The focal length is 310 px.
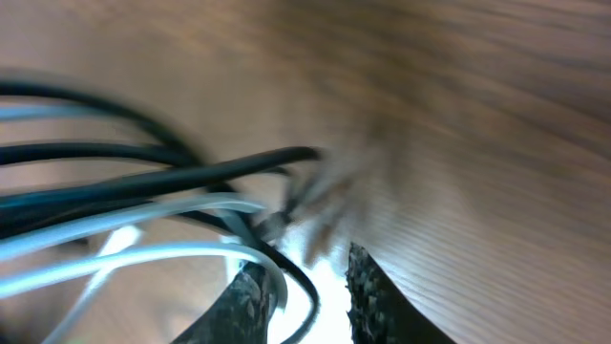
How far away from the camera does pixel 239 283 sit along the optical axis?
0.076m

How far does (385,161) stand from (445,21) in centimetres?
8.8

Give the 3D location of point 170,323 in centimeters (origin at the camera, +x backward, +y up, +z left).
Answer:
(-25.5, -12.7, 11.0)

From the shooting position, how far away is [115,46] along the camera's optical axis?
29.0 centimetres

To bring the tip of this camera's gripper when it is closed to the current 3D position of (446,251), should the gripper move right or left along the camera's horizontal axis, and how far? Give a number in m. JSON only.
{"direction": "right", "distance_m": 0.082}

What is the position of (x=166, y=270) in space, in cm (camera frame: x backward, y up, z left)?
(-25.8, -8.4, 11.4)

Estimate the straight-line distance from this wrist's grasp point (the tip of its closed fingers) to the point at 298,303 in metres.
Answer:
0.127

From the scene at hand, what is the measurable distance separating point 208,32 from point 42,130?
0.234 metres

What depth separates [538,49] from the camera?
0.161 metres

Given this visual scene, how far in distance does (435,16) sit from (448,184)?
99mm

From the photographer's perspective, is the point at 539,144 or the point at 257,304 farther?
the point at 539,144

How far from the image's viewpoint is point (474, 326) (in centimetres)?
16.9

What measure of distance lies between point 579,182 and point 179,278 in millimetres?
270

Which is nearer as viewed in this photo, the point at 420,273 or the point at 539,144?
the point at 539,144

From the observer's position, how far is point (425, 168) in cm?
18.1

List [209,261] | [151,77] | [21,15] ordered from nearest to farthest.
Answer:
1. [209,261]
2. [151,77]
3. [21,15]

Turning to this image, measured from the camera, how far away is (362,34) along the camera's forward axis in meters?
0.198

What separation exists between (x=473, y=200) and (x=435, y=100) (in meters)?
0.060

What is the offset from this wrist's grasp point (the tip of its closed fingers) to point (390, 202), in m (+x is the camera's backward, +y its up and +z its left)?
(-0.094, 0.016, -0.054)

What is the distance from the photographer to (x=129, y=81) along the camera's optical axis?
0.923ft

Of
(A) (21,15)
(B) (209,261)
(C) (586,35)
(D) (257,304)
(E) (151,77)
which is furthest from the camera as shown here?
(A) (21,15)

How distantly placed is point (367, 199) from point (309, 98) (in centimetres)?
7.7

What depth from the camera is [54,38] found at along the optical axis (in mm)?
329

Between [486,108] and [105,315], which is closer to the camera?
[486,108]

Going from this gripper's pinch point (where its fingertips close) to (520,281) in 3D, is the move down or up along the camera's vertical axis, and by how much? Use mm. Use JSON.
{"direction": "down", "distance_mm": 23}

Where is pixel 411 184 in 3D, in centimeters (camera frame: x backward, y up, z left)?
(-18.4, -0.9, -6.5)

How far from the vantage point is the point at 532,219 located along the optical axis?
0.525ft
